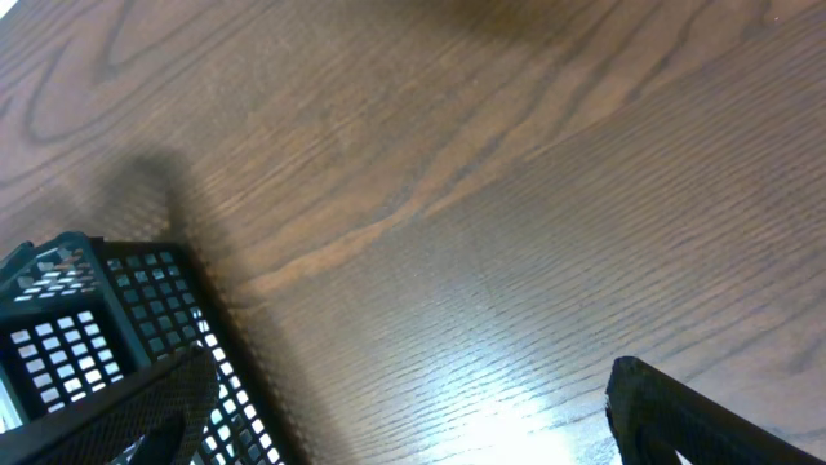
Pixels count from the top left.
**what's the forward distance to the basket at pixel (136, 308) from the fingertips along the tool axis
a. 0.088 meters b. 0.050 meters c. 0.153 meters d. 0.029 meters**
c. 0.153 meters

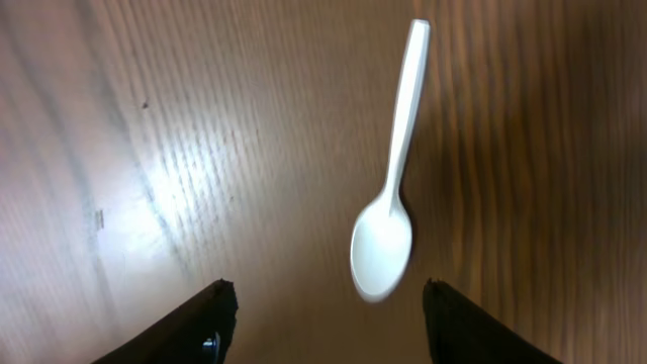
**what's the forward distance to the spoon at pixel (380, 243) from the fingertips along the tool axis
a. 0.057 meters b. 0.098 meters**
b. 0.098 meters

